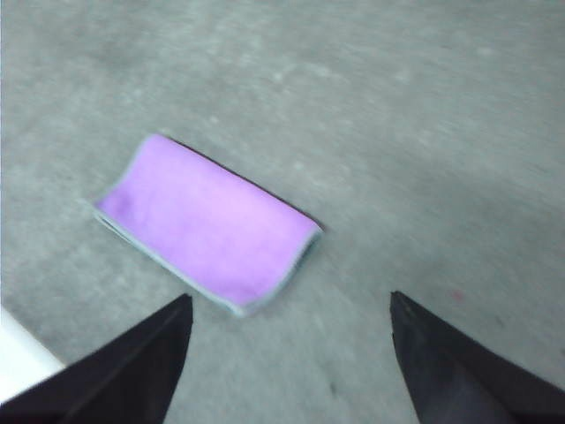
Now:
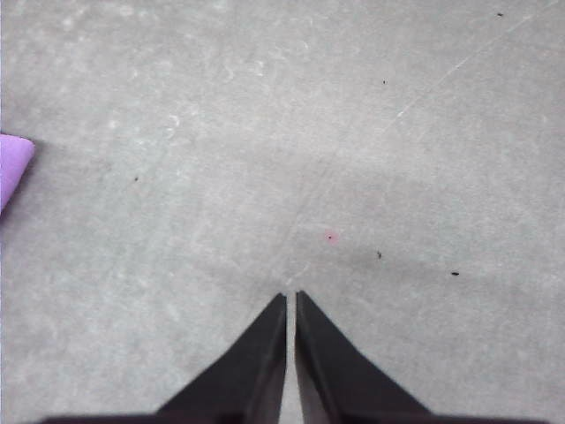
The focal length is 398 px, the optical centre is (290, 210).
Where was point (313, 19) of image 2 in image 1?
[481, 98]
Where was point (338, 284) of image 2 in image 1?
hidden
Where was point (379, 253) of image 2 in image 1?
[501, 323]
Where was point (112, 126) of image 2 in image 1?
[296, 166]
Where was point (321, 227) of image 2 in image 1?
[452, 286]
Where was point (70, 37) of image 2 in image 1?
[275, 88]
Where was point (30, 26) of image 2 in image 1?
[247, 75]
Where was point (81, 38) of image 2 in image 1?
[284, 90]
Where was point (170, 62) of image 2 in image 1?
[349, 120]
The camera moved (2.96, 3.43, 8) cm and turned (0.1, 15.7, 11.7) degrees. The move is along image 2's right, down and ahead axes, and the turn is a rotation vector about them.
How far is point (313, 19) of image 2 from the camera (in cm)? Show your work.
In image 1: (481, 98)
Lens distortion: small
Without the rotation = (481, 98) rotated by (-0.1, -15.7, -11.7) degrees = (337, 84)
Disparity in y = 84 - 19 = 65 px
Pixels from centre = 84 - 210 = -126 px
Depth = (focal length · move down - pixels from centre · move ahead) / disparity = (398 · 3.43 - (-126) · 8) / 65 = (1365.14 - (-1008)) / 65 = 2373.14 / 65 = 36.5 cm
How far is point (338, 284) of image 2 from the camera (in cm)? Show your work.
In image 1: hidden, so can't triangulate
Depth by eye ≈ 28.0 cm
